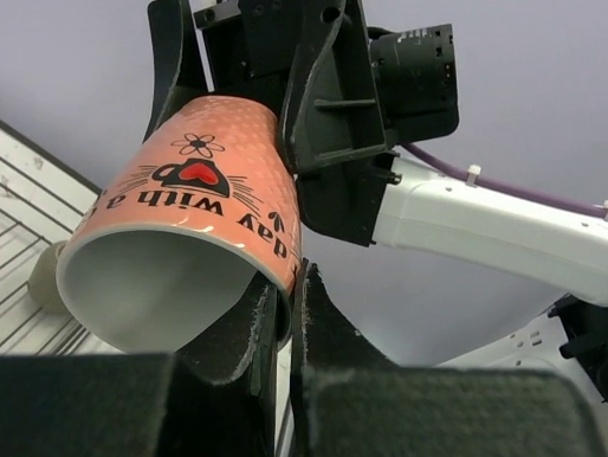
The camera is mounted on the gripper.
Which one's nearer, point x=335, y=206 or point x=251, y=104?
Point x=251, y=104.
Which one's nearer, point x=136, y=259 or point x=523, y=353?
Point x=136, y=259.
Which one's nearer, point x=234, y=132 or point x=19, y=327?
Point x=234, y=132.
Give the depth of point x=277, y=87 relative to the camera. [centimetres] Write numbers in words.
Twenty-three centimetres.
